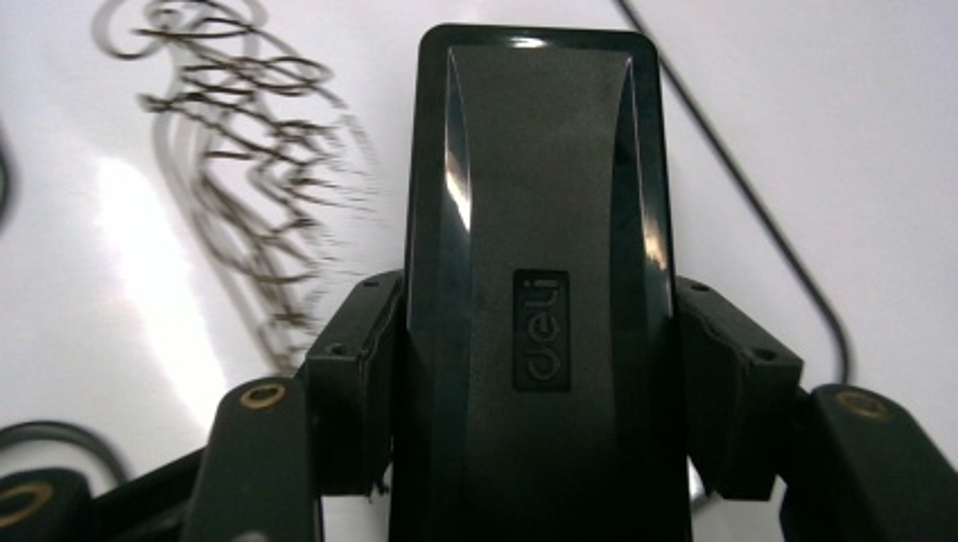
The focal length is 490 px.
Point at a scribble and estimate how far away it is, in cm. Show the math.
Position in the image: (267, 170)
Endpoints: (176, 198), (346, 109)
Apparent size = √((346 − 176)² + (198 − 109)²) = 192 px
Physical size ≈ 4.5 cm
Depth = focal length × physical size ÷ apparent size = 490 × 4.5 ÷ 192 = 11.5 cm
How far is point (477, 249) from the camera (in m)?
0.078
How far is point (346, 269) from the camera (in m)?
0.113
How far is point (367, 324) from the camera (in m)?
0.070
